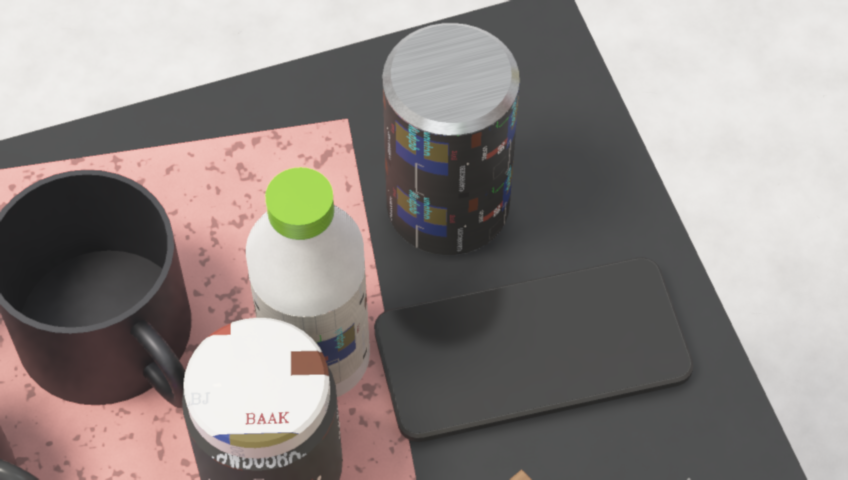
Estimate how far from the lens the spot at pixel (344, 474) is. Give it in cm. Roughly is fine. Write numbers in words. ninety centimetres
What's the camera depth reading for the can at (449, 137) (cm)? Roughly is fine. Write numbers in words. eighty-six centimetres
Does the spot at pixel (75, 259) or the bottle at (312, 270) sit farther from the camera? the spot at pixel (75, 259)
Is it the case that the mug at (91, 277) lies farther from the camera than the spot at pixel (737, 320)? no
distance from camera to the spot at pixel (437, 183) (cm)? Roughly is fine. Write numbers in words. ninety centimetres
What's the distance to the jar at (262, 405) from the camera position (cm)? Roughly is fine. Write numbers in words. eighty-one centimetres
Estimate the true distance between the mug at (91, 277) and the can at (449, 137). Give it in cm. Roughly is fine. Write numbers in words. twenty-two centimetres
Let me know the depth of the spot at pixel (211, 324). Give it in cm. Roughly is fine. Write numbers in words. ninety-four centimetres
